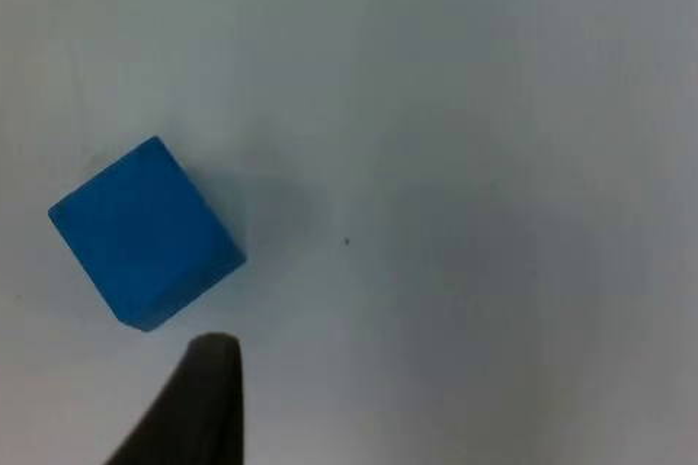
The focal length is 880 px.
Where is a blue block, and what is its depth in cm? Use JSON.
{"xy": [137, 225], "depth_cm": 31.4}
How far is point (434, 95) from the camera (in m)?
0.372
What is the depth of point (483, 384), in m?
0.339
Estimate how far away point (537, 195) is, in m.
0.357
